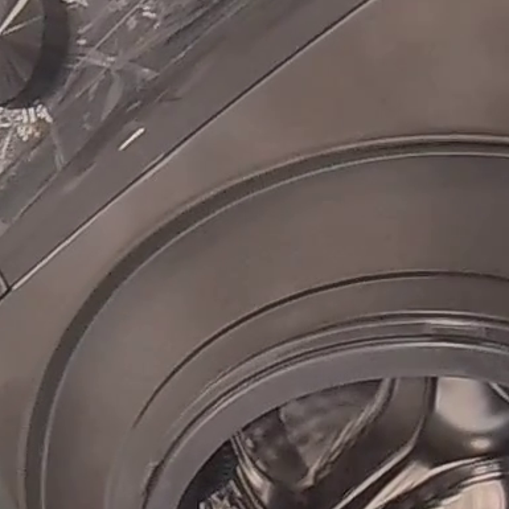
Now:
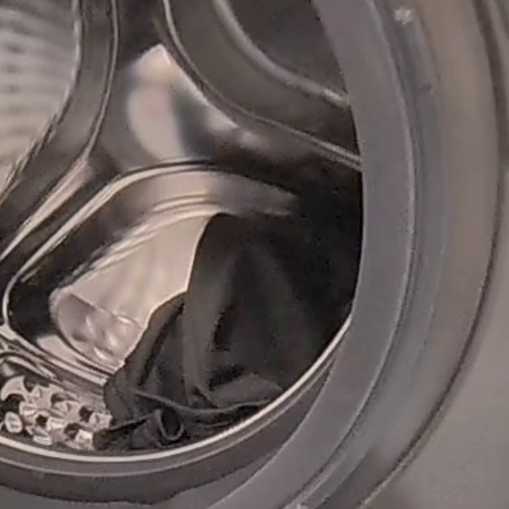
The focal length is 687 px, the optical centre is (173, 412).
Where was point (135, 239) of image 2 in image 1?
[448, 503]
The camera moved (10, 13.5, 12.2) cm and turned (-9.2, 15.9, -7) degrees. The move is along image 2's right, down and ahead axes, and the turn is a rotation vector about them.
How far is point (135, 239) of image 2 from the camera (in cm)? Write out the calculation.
In image 1: (448, 503)
Lens distortion: too large to triangulate
Estimated depth ≈ 52.2 cm
